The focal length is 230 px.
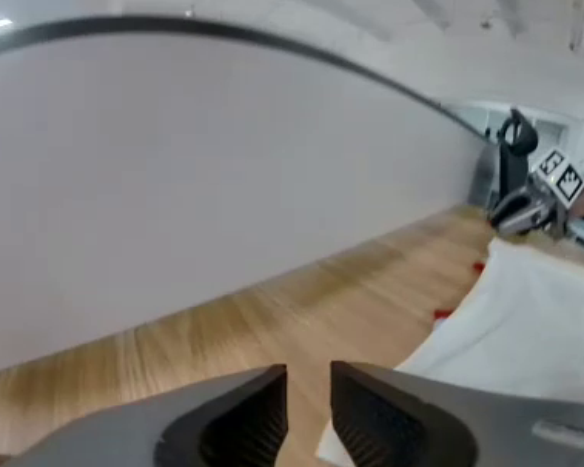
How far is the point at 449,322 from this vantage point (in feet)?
0.606

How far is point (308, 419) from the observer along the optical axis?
125mm

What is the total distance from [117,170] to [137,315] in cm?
13.1

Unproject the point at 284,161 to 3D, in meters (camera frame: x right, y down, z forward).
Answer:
(-0.008, -0.075, 0.236)

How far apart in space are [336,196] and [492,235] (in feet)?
1.454

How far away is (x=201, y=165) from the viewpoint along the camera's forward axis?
18.9 centimetres

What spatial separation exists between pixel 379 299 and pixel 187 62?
0.286 meters

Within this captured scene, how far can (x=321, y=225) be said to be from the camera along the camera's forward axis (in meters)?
0.303

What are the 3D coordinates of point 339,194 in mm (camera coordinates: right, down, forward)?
(63, -52, 304)

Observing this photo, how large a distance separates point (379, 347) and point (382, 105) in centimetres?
30.7

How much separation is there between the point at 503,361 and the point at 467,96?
20.321 feet

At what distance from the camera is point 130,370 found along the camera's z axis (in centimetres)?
14.8

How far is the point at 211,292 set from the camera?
0.235m

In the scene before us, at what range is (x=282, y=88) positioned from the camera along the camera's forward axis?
8.11 inches

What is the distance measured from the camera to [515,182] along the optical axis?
0.689 metres

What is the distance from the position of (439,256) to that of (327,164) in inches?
9.52

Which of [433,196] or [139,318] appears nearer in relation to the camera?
[139,318]

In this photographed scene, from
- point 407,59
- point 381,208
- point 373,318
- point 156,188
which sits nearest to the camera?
point 156,188

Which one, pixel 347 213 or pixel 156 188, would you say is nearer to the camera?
pixel 156 188

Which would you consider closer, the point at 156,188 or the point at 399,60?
the point at 156,188

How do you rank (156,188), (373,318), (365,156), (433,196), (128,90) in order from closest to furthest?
1. (128,90)
2. (156,188)
3. (373,318)
4. (365,156)
5. (433,196)

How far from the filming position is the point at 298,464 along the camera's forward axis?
0.098m

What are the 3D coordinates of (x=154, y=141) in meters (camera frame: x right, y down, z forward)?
(-0.104, -0.072, 0.160)
